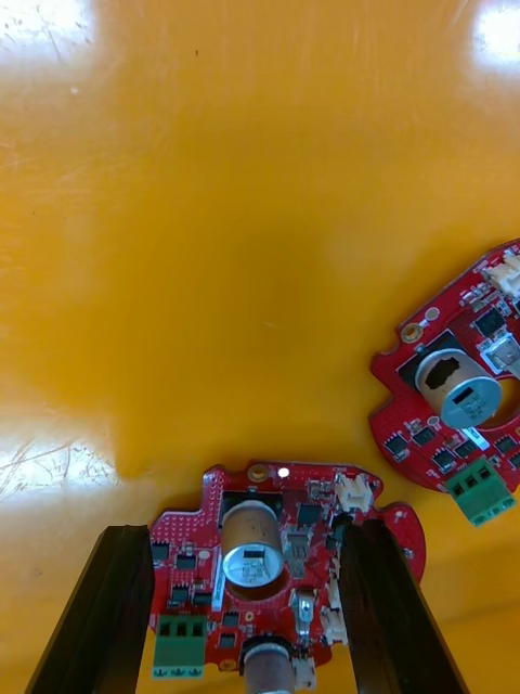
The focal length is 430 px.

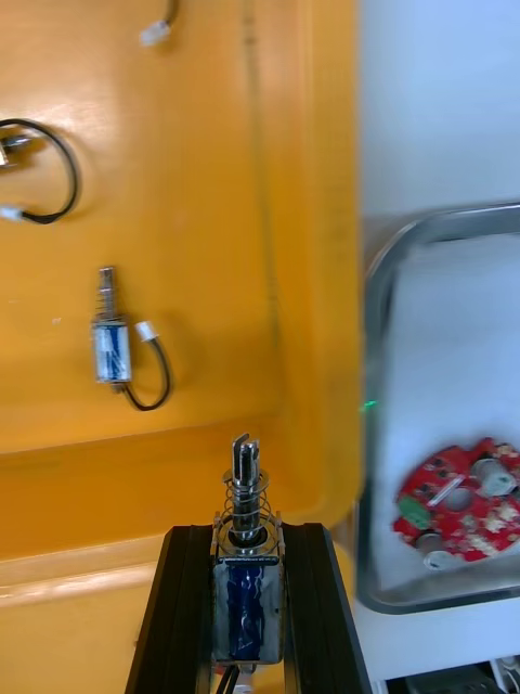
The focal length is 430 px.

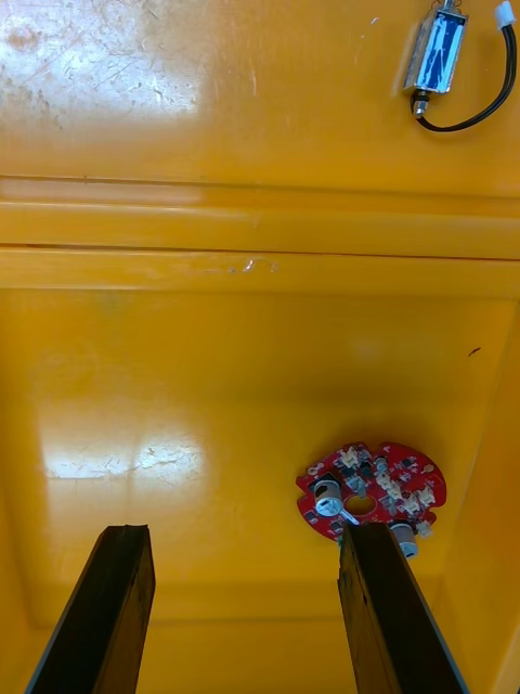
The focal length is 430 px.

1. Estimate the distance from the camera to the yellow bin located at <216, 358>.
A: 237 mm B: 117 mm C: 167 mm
A
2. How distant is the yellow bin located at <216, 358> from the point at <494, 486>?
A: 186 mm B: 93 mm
A
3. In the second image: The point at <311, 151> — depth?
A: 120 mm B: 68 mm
A
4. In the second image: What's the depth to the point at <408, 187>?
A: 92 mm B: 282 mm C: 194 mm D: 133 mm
C
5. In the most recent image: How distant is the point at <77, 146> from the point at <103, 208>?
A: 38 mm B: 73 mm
B
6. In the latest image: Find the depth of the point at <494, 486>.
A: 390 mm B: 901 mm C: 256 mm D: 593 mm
C
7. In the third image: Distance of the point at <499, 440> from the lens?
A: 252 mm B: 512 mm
A
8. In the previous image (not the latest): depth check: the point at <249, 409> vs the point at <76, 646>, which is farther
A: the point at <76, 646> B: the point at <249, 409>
A
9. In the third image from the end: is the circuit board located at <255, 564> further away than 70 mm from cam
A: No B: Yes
B
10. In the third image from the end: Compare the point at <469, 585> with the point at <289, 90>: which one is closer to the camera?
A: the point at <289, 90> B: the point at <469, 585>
A
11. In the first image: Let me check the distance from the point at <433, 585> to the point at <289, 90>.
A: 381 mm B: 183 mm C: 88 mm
B
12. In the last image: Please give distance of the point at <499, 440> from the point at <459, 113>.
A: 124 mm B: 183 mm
B
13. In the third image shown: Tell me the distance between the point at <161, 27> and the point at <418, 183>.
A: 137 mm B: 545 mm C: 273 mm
A
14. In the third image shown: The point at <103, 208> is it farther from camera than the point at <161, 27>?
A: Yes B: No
B
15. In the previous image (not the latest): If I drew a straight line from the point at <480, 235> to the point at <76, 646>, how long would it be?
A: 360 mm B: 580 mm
A
